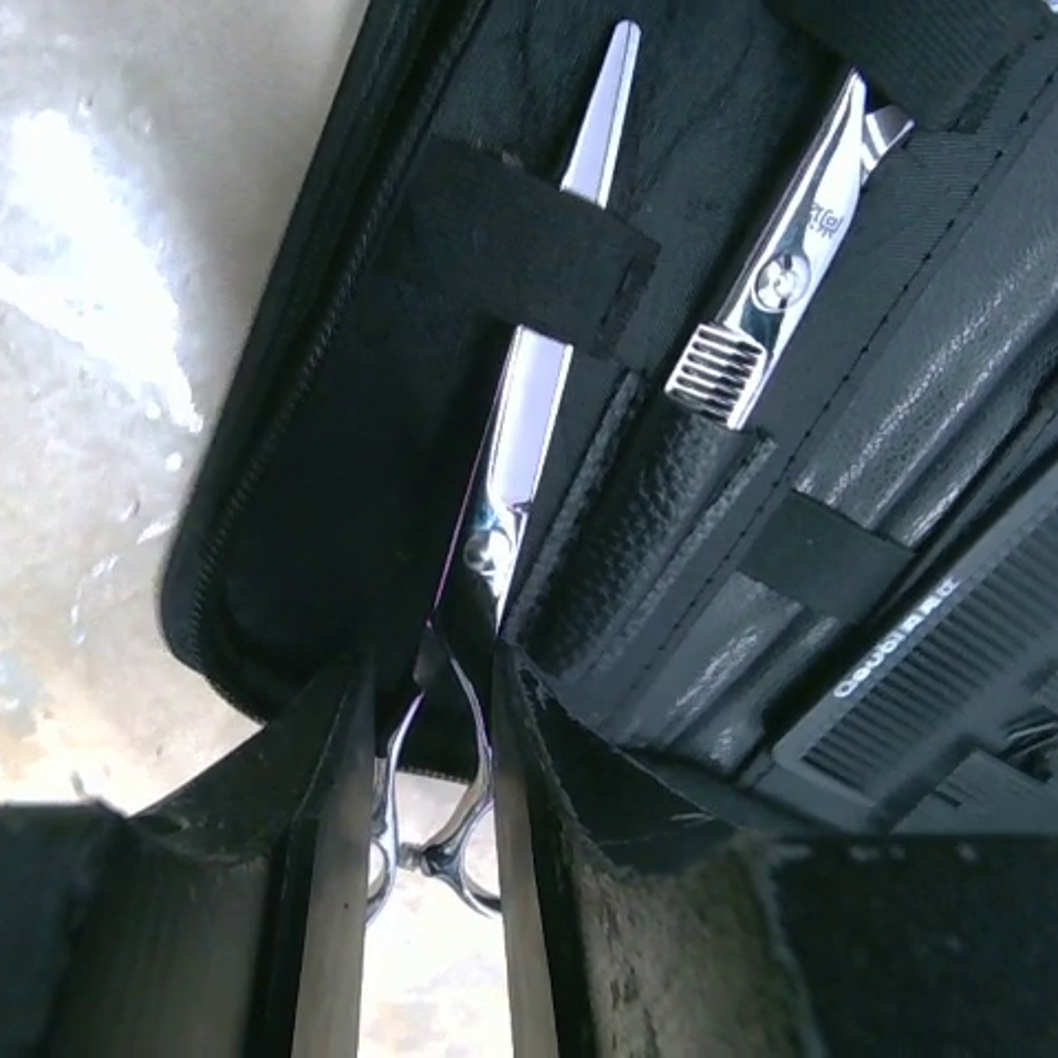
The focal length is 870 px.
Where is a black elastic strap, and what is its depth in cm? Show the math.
Location: (483, 232)
Edges: (403, 200), (636, 296)
Apparent size = sqrt((636 - 403)**2 + (296 - 200)**2) = 252 px
Actual size ~ 3.7 cm
Depth = focal length * actual size / apparent size = 870 * 3.7 / 252 = 12.8 cm
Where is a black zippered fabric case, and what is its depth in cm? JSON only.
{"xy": [715, 574], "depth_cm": 15.3}
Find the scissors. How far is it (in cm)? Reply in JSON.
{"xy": [499, 501], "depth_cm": 13.4}
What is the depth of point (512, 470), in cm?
13.3
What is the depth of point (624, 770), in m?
0.085
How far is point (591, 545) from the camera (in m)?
0.146
